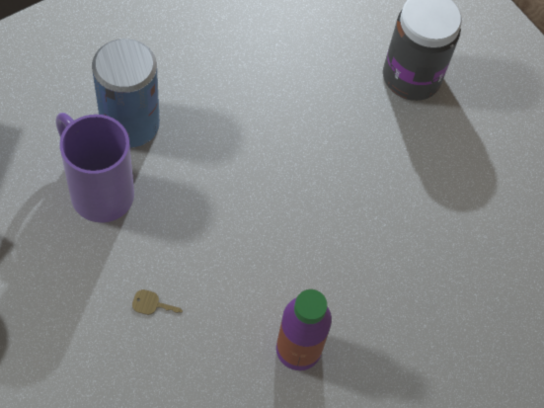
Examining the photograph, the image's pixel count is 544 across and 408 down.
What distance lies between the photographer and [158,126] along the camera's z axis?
1.191 m

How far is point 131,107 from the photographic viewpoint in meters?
1.108

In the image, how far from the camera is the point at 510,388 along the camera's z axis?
42.90 inches

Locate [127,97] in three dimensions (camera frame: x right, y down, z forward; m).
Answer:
(-0.147, -0.109, 1.090)

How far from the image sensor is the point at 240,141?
3.938 feet

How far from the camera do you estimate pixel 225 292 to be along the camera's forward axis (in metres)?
1.117

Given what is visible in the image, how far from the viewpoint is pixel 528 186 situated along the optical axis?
47.26 inches

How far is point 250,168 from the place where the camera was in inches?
46.68

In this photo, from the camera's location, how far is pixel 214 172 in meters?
1.180

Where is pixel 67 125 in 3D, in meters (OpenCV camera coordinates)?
(-0.204, -0.078, 1.066)

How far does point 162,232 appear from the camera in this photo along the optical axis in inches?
45.00

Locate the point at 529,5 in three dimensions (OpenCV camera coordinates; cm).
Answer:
(32.8, -25.3, 132.9)
